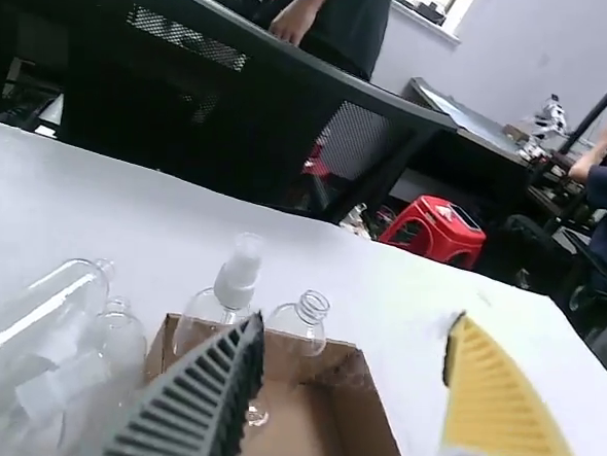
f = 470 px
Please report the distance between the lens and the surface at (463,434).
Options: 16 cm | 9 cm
9 cm
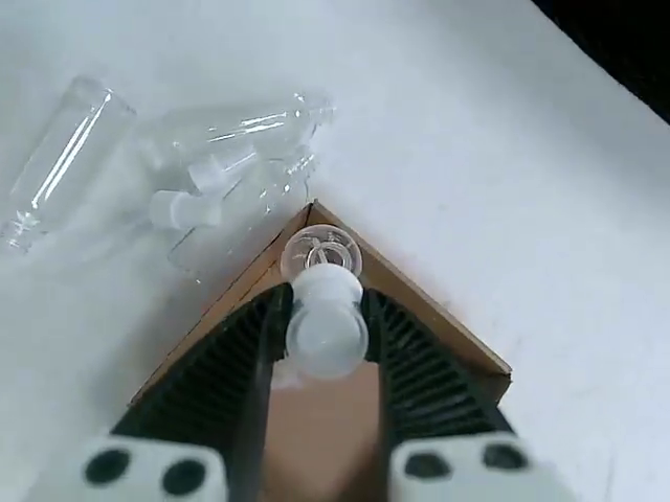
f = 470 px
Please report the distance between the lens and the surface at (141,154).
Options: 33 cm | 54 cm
33 cm
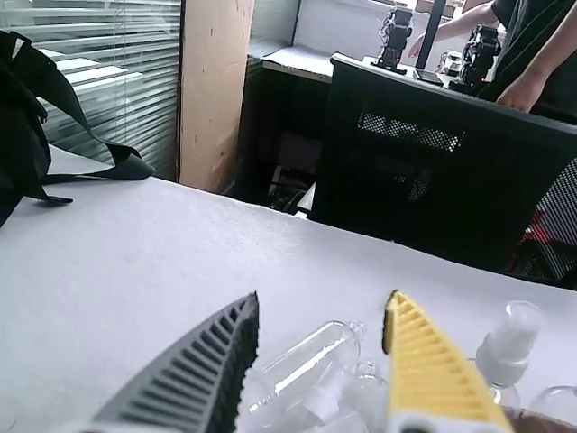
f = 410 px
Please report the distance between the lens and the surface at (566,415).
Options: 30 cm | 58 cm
30 cm
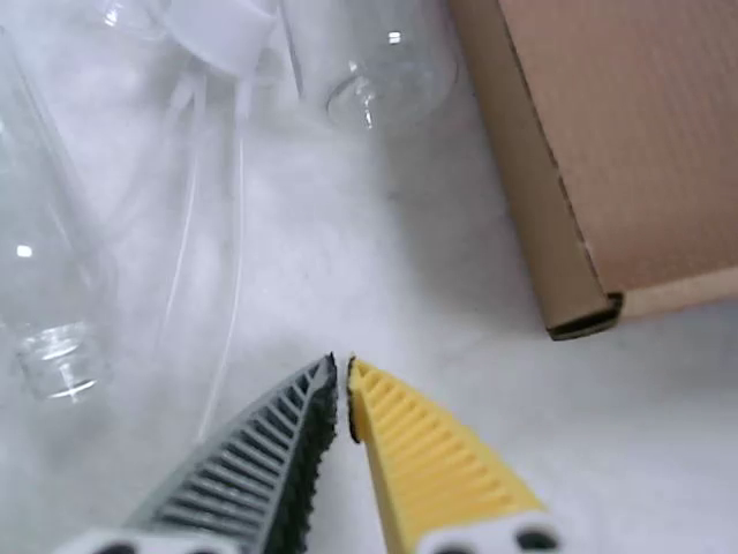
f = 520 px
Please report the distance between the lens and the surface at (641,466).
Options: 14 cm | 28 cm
14 cm
